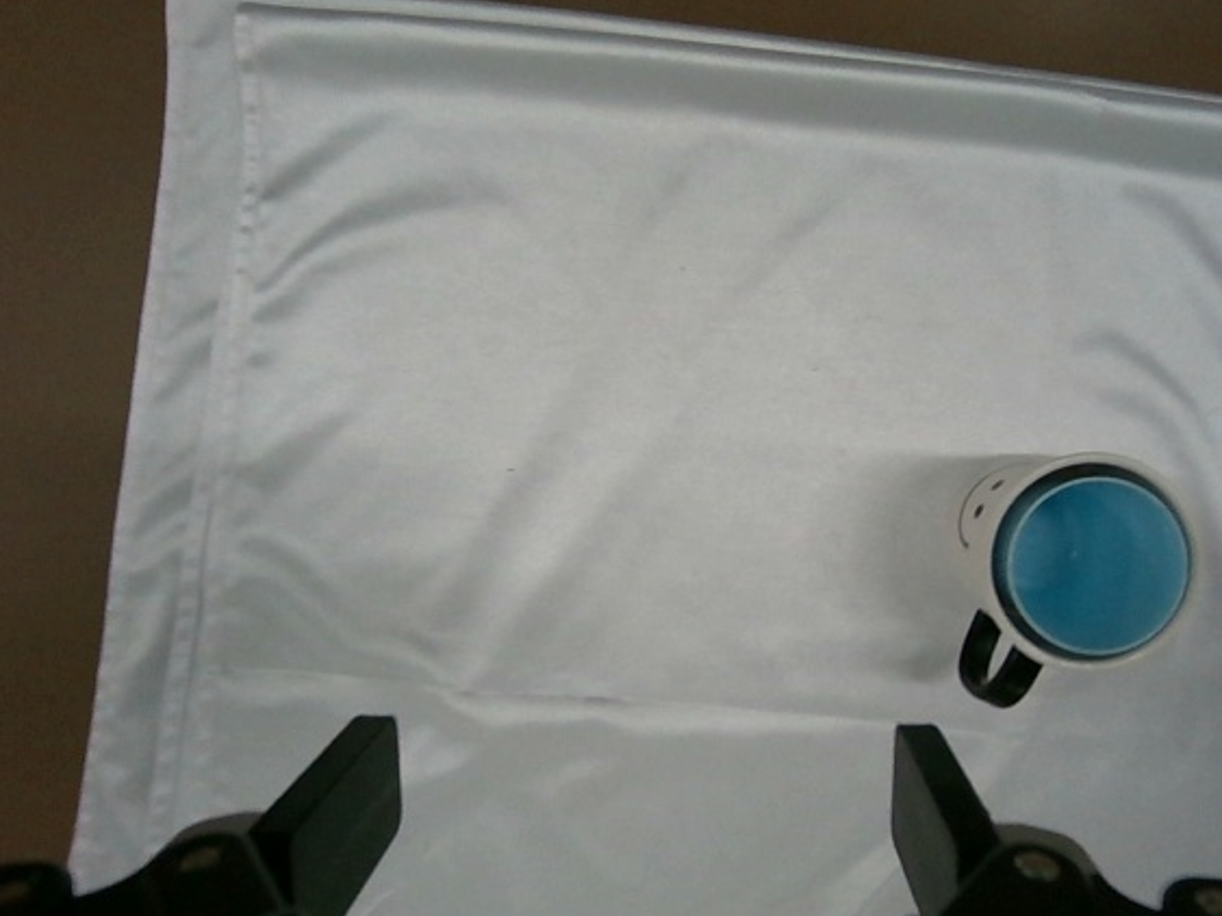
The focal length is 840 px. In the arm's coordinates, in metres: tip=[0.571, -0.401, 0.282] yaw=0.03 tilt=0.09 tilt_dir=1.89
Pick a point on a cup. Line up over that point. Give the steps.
Cup: at (1092, 606)
Where the gripper would land: (698, 560)
Offset right in the picture: about 0.176 m
Offset up in the picture: about -0.013 m
Picture right, in the arm's axes = (cos(yaw), sin(yaw)) = (cos(0.03), sin(0.03)) = (1.000, 0.030)
Picture up, in the arm's axes = (-sin(yaw), cos(yaw)) = (-0.030, 1.000)
Move = offset right * picture right + offset up * picture up = 0.176 * (1.000, 0.030) + (-0.013) * (-0.030, 1.000) = (0.176, -0.008) m
Goal = tip + move = (0.571, -0.401) + (0.176, -0.008) = (0.747, -0.409) m
Length of the move = sqrt(0.176^2 + (-0.008)^2) = 0.176 m
Already lined up (within 0.02 m)? 0.176 >= 0.02, so no
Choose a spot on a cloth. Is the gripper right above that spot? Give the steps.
Cloth: at (576, 341)
Where the gripper would land: (698, 560)
Offset right in the picture: about -0.062 m
Offset up in the picture: about 0.118 m
Picture right, in the arm's axes = (cos(yaw), sin(yaw)) = (cos(0.03), sin(0.03)) = (1.000, 0.030)
Picture up, in the arm's axes = (-sin(yaw), cos(yaw)) = (-0.030, 1.000)
Move = offset right * picture right + offset up * picture up = -0.062 * (1.000, 0.030) + 0.118 * (-0.030, 1.000) = (-0.066, 0.116) m
Goal = tip + move = (0.571, -0.401) + (-0.066, 0.116) = (0.505, -0.285) m
Length of the move = sqrt((-0.066)^2 + 0.116^2) = 0.133 m
Lined up (within 0.02 m)? 0.133 >= 0.02, so no
